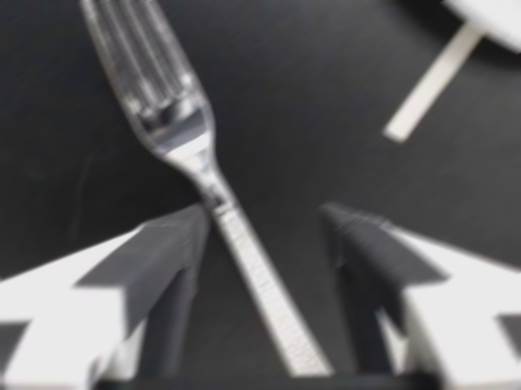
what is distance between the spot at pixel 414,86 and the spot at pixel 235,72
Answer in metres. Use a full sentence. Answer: The spot at pixel 414,86 and the spot at pixel 235,72 sit about 0.075 metres from each other.
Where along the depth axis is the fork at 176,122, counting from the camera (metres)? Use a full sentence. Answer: In camera coordinates, the fork at 176,122 has a depth of 0.186 metres.
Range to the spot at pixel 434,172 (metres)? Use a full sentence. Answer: From where the picture was taken, the spot at pixel 434,172 is about 0.221 metres away.
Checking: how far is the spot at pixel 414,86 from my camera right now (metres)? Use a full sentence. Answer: Seen from the camera, the spot at pixel 414,86 lies at a depth of 0.212 metres.
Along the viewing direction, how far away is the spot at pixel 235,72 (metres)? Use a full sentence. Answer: The range from the camera to the spot at pixel 235,72 is 0.191 metres.
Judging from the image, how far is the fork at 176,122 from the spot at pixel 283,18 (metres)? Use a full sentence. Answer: distance from the fork at 176,122 to the spot at pixel 283,18 is roughly 0.056 metres
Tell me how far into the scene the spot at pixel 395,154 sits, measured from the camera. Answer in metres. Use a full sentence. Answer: Along the camera's viewing axis, the spot at pixel 395,154 is 0.214 metres out.
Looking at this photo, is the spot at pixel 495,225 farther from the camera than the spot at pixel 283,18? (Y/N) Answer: Y.
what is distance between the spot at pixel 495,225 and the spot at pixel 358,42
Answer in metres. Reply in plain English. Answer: Straight-line distance, the spot at pixel 495,225 to the spot at pixel 358,42: 0.104 metres.
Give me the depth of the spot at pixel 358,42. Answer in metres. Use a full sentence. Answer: Relative to the camera, the spot at pixel 358,42 sits at a depth of 0.203 metres.
